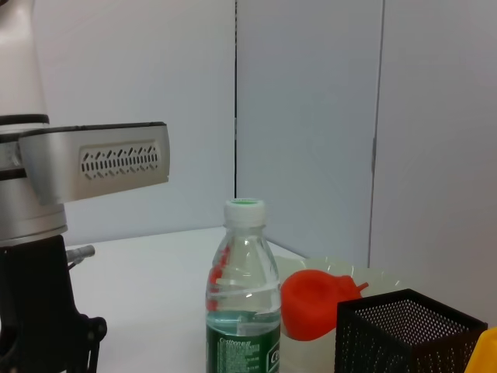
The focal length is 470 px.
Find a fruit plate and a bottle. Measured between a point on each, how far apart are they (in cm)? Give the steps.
Fruit plate: at (313, 357), depth ≈ 42.7 cm
Bottle: at (242, 293), depth ≈ 35.1 cm
Gap in the image plane ≈ 9.7 cm
Depth gap = 42.7 − 35.1 = 7.6 cm
Straight-line distance = √(gap in the image plane² + depth gap²) = √(9.7² + 7.6²) = 12.3 cm
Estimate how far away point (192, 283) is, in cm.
67.9
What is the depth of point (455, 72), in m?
0.521
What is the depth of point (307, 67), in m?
0.749
